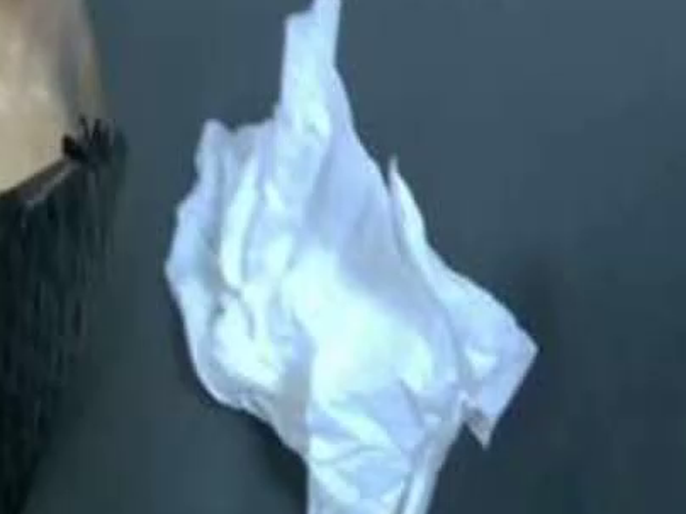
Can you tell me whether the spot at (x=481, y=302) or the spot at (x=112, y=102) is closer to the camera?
the spot at (x=481, y=302)

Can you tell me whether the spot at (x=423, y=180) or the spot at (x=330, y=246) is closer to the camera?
the spot at (x=330, y=246)

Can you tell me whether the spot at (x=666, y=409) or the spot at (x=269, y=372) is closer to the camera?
the spot at (x=269, y=372)

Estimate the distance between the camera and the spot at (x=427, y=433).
130 millimetres

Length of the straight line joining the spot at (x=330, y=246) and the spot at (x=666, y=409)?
82 millimetres

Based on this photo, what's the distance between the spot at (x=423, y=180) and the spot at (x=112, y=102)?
72 millimetres

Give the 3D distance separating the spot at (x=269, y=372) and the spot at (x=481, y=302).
38 millimetres

